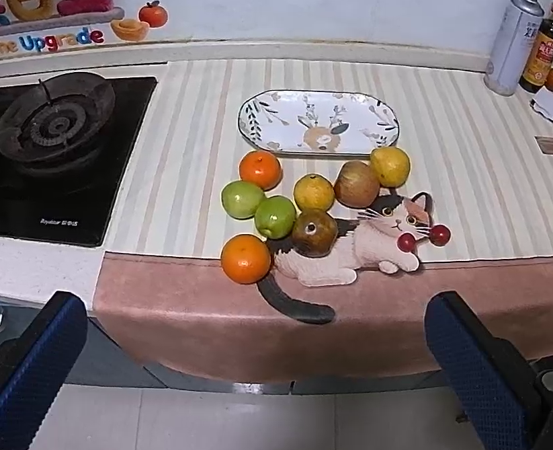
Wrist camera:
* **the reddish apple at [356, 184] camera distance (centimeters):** 58.4
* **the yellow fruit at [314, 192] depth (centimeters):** 58.0
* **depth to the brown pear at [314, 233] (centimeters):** 53.0
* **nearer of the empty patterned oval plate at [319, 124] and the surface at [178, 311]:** surface at [178, 311]
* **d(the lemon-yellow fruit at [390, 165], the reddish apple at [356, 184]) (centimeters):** 6.7
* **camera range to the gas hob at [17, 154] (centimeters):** 62.3
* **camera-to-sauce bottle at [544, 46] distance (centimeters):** 69.4
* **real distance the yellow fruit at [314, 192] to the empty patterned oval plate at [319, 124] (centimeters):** 18.7
